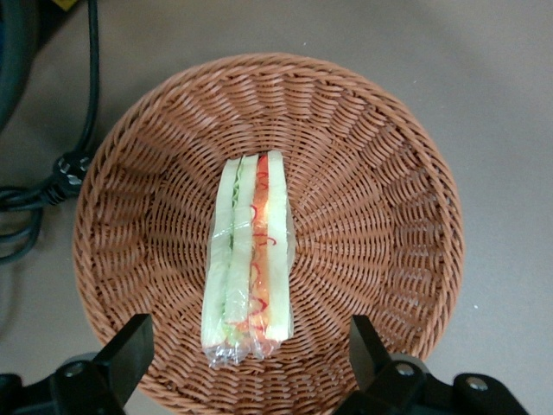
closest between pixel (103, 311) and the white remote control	not in the image
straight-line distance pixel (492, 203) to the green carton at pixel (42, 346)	not in frame
